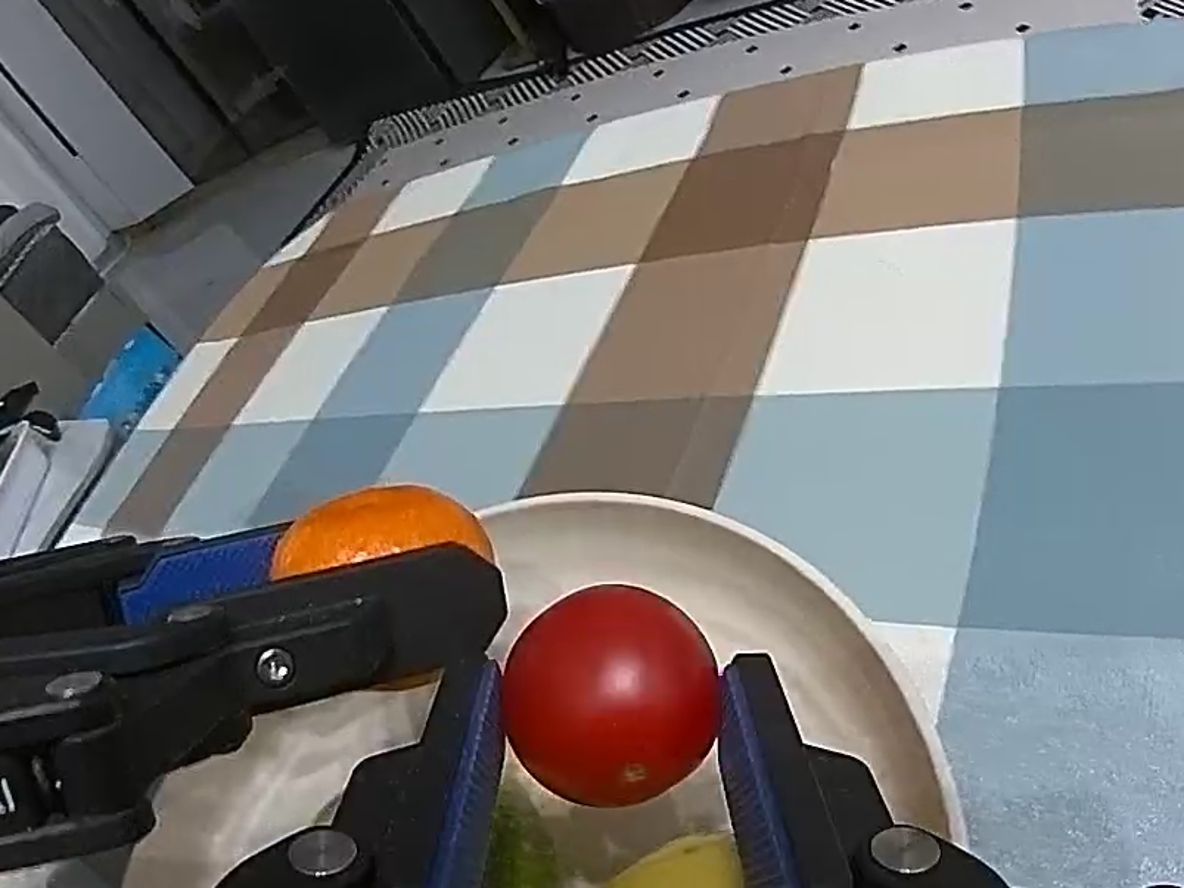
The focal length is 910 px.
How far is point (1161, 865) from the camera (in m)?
0.12
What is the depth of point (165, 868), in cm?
19.6
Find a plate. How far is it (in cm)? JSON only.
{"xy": [876, 651], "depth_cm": 14.2}
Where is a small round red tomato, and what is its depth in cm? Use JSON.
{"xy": [611, 717], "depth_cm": 11.5}
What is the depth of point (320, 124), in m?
2.31
